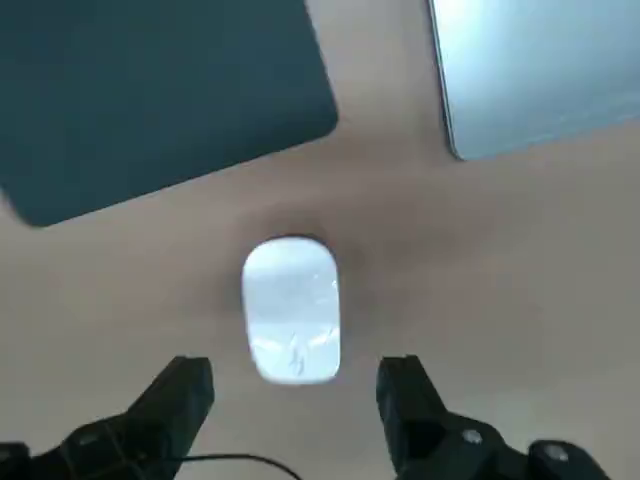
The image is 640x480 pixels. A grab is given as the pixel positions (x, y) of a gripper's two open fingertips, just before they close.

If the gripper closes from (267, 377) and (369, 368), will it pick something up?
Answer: No

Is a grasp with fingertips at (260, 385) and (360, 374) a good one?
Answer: No

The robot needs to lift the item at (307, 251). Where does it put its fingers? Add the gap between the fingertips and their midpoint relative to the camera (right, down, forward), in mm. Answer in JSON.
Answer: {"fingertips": [[232, 306], [356, 305]], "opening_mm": 82, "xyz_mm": [-19, 40, 254]}

